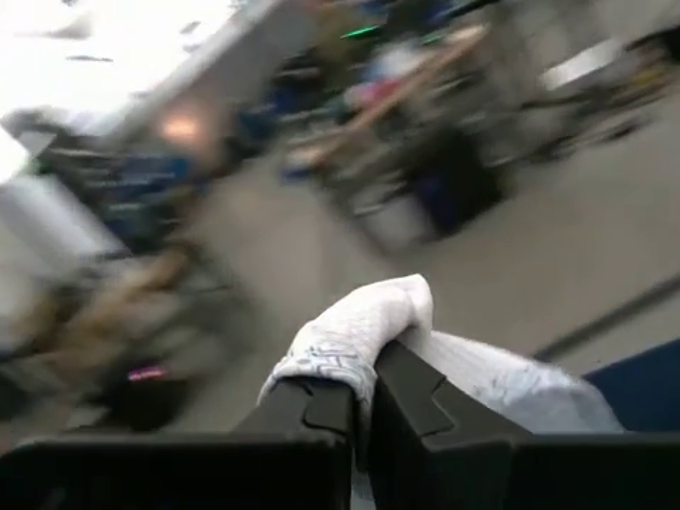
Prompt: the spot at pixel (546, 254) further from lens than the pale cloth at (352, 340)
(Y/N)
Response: Y

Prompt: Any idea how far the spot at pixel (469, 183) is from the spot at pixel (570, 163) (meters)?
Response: 0.632 meters

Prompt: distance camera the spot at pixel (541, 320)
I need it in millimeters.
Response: 1972 millimeters

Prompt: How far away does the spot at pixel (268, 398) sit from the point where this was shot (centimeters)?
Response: 6.7 centimeters

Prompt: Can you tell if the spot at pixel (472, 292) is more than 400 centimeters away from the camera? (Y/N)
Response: N

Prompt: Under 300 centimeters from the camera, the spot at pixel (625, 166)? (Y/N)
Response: Y

